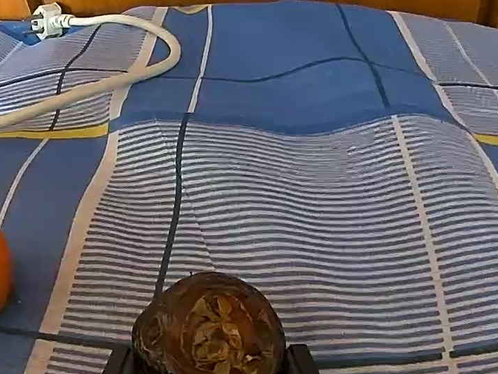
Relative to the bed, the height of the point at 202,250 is 0.0 centimeters.
